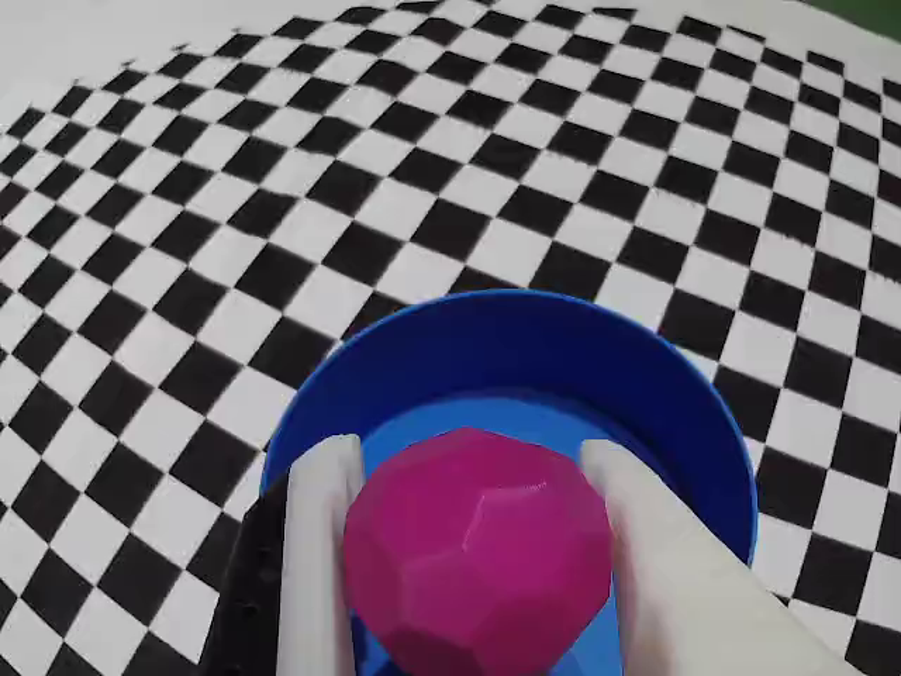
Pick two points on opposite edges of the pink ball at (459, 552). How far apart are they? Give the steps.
True size: about 3.3 cm
Edge pixels: (344, 552), (610, 552)
Size in pixels = 610 - 344 = 266 px
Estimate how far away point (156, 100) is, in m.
0.28
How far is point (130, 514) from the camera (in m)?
0.18
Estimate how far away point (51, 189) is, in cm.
24.9
